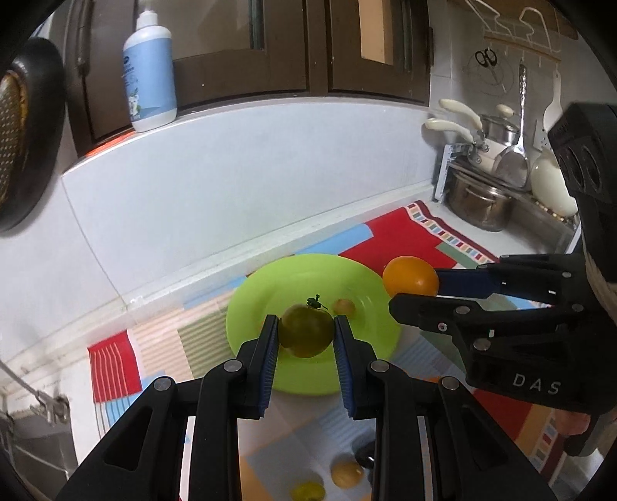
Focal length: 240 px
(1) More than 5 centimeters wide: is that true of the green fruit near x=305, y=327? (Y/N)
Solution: N
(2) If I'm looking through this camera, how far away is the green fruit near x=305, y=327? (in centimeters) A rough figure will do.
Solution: Roughly 10 centimeters from the viewpoint.
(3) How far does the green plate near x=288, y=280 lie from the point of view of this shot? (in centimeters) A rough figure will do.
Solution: Close to 34 centimeters.
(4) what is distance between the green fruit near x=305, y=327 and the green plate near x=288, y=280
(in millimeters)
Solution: Best guess: 237 millimeters.
